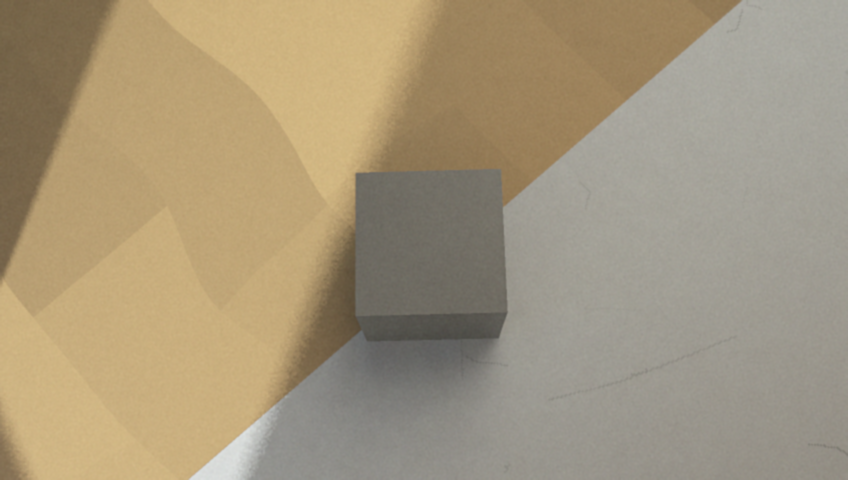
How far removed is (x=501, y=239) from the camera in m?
0.257

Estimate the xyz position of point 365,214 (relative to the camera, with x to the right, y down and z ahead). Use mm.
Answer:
(-16, -7, 260)

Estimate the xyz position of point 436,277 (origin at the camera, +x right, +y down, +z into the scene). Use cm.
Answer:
(0.3, 1.0, 25.5)

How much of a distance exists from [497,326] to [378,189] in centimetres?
5.2

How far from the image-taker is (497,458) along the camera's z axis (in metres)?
0.281

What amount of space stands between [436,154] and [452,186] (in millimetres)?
48

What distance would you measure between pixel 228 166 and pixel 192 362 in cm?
6.4

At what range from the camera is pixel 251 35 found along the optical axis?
320mm

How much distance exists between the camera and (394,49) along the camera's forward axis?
318mm

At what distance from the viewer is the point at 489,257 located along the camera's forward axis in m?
0.256

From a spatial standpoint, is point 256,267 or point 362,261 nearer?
point 362,261

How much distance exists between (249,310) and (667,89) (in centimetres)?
15.2

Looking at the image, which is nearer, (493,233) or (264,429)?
(493,233)

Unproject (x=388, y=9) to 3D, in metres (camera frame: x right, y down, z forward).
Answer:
(-0.012, -0.078, 0.322)

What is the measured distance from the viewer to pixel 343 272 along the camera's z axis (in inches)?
11.70

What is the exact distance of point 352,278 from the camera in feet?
0.973

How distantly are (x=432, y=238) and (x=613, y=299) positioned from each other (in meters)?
0.069

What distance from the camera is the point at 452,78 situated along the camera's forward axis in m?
0.314

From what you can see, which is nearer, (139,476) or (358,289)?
(358,289)

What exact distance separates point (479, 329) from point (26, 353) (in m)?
0.139

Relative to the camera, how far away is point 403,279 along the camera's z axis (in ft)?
0.835
